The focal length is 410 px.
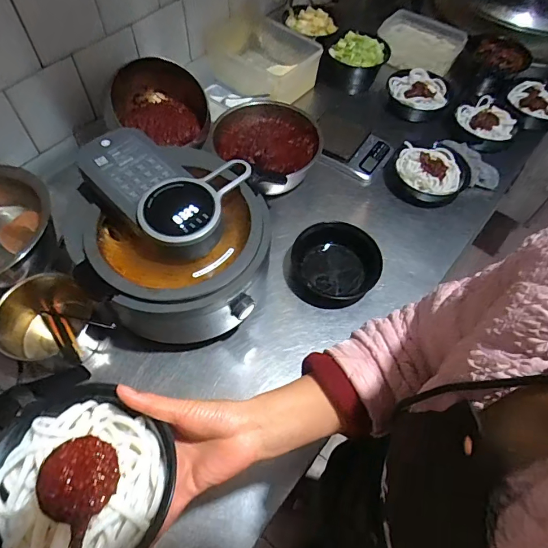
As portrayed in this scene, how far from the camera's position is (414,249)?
88.8cm

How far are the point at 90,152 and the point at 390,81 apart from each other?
83.2 centimetres

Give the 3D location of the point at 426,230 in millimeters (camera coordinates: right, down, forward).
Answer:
(343, -99, 927)

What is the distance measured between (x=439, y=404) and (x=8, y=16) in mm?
896

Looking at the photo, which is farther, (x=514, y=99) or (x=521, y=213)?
(x=521, y=213)

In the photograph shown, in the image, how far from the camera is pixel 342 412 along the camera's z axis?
410 mm

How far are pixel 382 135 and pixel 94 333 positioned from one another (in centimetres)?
80.7

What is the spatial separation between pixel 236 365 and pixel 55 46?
70.5 cm

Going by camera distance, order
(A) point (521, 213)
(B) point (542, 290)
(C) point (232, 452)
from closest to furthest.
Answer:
1. (B) point (542, 290)
2. (C) point (232, 452)
3. (A) point (521, 213)

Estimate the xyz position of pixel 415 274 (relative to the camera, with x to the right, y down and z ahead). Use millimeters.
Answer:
(294, 1, 854)

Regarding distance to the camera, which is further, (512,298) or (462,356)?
(462,356)

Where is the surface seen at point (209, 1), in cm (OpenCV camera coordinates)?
(-16.6, -69.8, 105.4)

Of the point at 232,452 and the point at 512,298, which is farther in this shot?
the point at 232,452

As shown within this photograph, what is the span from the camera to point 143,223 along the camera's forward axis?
1.903ft

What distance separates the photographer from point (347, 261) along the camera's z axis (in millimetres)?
813

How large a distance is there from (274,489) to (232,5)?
1.156 metres

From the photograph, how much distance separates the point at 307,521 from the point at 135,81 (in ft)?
4.531

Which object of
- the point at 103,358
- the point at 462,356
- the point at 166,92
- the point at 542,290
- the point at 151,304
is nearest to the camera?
the point at 542,290

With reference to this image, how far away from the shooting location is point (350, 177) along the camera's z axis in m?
0.978

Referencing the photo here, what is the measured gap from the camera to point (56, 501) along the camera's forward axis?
30.7cm

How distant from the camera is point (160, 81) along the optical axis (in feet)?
2.970

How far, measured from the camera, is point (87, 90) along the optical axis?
35.64 inches

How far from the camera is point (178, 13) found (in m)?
0.992
